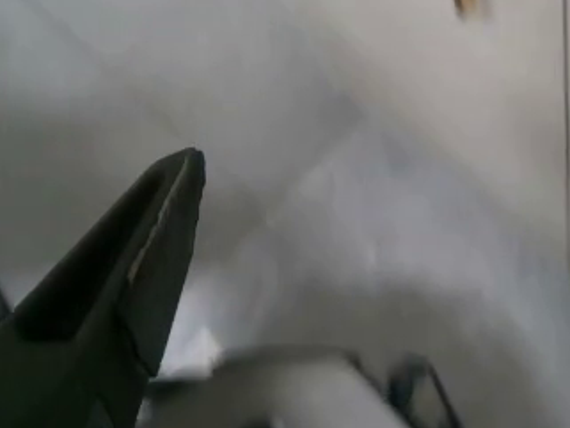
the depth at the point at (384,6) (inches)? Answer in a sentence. The range from the camera to the point at (384,6) is 17.0 inches.
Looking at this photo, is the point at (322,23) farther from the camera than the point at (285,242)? no
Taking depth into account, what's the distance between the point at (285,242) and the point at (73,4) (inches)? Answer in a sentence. The point at (285,242) and the point at (73,4) are 20.1 inches apart.
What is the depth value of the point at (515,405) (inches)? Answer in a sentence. Judging by eye, the point at (515,405) is 28.2 inches from the camera.
